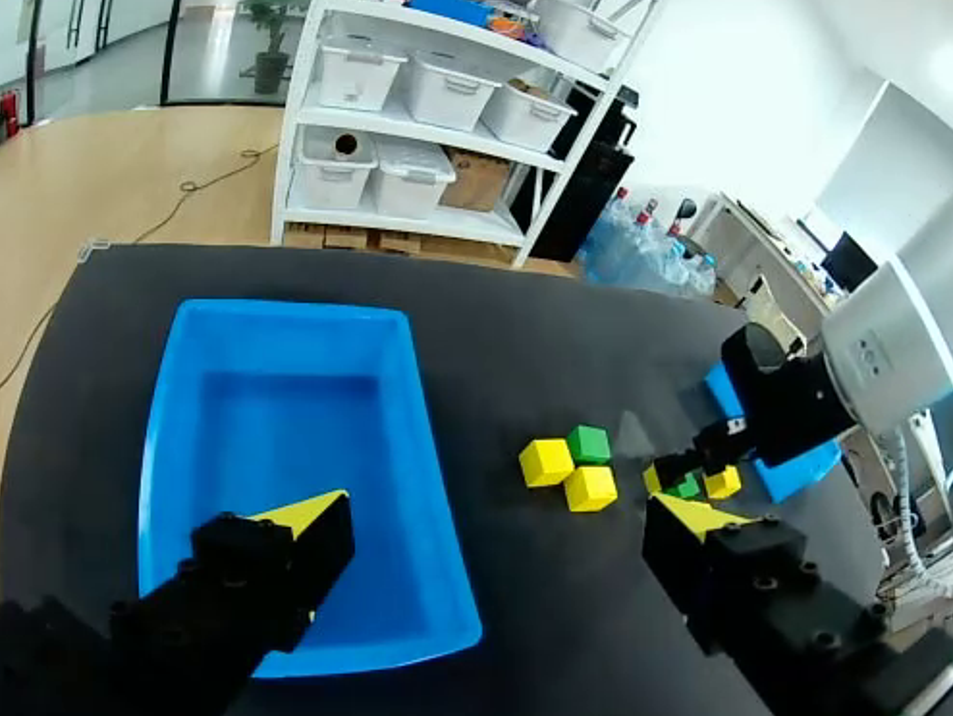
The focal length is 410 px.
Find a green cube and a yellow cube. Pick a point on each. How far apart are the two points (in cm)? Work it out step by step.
Green cube: pixel (587, 442), depth ~ 34.2 cm
Yellow cube: pixel (544, 458), depth ~ 31.4 cm
Offset in the image plane ~ 4.1 cm
Depth offset = 34.2 - 31.4 = 2.8 cm
Total distance = sqrt(offset in the image plane**2 + depth offset**2) = sqrt(4.1**2 + 2.8**2) = 5.0 cm
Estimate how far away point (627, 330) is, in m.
0.546
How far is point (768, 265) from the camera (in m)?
2.408
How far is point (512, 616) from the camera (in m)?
0.244
